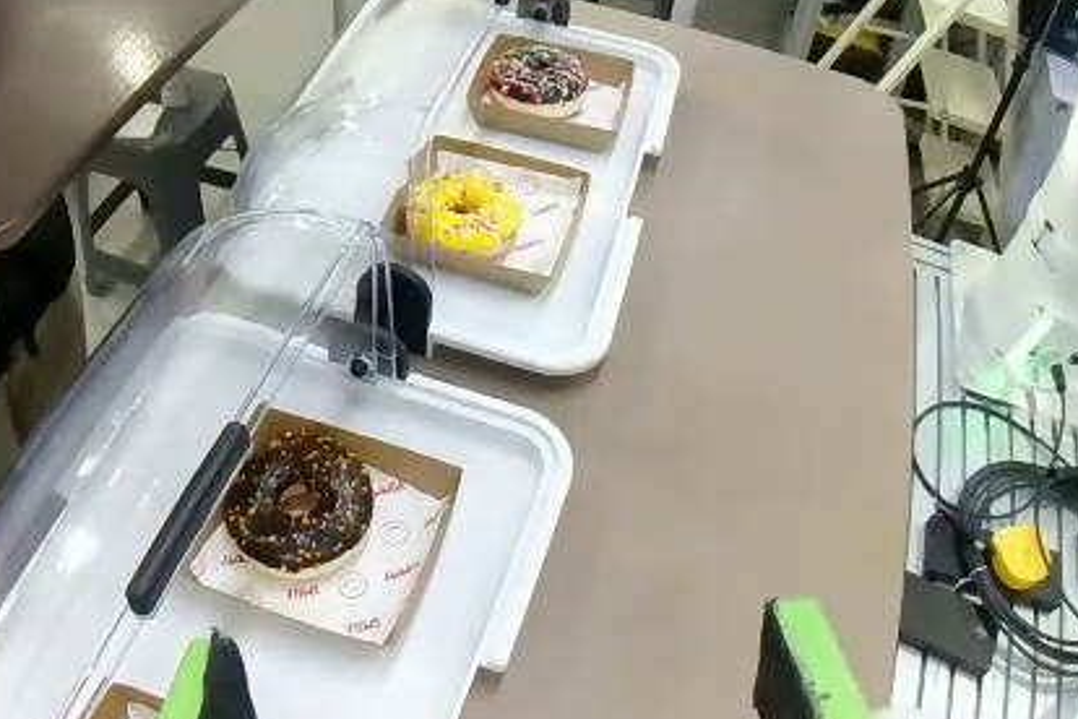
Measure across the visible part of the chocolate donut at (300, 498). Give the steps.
Real size ≈ 9.0 cm
Edge pixels: (246, 556), (349, 453)
Size in the image = √((349 − 246)² + (556 − 453)²) = 146 px
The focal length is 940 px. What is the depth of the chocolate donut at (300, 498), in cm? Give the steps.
Depth = focal length × real size / size in the image = 940 × 9.0 / 146 = 57.9 cm
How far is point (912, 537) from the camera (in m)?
0.760
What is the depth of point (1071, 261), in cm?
76.6
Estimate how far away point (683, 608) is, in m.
0.564
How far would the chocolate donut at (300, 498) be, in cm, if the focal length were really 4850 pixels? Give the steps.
Depth = focal length × real size / size in the image = 4850 × 9.0 / 146 = 299.0 cm
